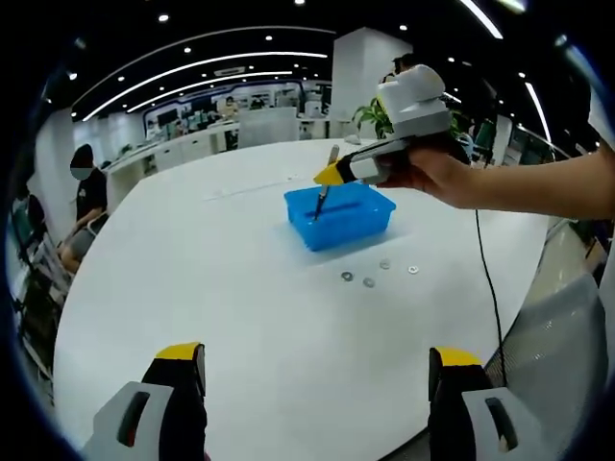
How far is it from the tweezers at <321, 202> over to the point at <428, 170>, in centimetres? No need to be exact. 16 cm.
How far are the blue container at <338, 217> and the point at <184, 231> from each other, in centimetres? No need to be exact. 31 cm.
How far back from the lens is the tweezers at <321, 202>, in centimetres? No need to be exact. 30 cm.
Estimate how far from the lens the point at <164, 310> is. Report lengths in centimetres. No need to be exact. 22 cm.
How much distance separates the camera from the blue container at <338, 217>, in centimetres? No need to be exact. 29 cm.
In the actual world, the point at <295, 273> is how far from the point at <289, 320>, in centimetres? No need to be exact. 8 cm.
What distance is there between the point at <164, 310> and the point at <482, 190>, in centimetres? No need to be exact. 42 cm.
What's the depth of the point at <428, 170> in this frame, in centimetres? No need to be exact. 18 cm.
